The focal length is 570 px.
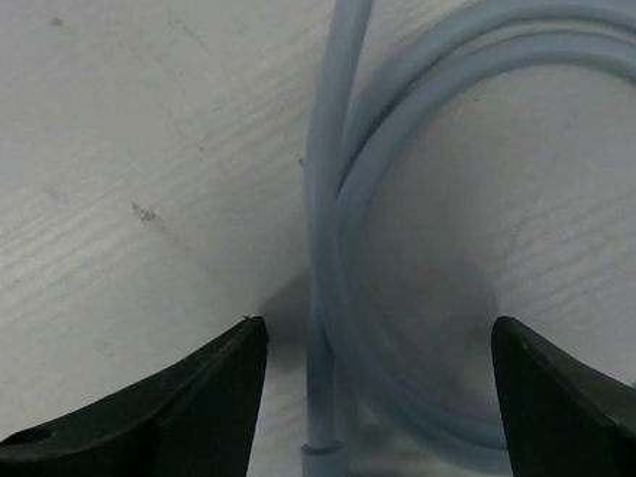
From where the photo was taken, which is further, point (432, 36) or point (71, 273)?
point (71, 273)

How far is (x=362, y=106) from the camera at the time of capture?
0.137 metres

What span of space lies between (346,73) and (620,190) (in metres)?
0.075

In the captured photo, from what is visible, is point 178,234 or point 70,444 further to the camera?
point 178,234

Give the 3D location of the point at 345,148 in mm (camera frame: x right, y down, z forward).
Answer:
(7, -22, 140)

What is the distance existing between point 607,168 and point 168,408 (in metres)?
0.116

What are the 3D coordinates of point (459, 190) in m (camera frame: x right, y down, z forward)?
(0.036, -0.012, 0.141)

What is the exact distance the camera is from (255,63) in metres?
0.139

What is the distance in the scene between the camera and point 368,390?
0.496 feet

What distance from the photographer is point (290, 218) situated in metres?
0.146

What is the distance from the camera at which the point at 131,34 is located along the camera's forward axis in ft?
0.458

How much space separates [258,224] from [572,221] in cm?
8.0

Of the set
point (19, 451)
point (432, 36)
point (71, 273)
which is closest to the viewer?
point (19, 451)

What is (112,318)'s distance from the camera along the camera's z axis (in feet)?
0.512

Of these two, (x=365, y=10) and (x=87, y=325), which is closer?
(x=365, y=10)

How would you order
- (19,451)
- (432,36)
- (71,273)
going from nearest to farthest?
(19,451) < (432,36) < (71,273)

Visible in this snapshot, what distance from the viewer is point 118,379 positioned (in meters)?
0.160

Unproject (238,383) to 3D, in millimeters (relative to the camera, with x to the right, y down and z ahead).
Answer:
(-17, 31, 124)

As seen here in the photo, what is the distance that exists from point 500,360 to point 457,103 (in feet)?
0.207

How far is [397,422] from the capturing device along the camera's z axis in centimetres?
15.3

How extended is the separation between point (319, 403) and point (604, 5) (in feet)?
0.398

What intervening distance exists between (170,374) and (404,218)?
6.9 centimetres

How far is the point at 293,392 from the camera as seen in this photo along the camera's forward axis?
15.7cm
